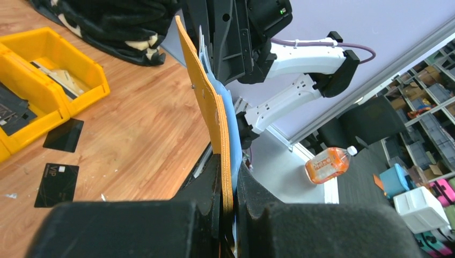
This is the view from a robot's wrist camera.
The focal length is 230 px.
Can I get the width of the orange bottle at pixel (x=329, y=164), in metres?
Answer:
0.105
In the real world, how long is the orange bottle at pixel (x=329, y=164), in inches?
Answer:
8.0
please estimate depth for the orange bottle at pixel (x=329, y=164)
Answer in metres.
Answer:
0.856
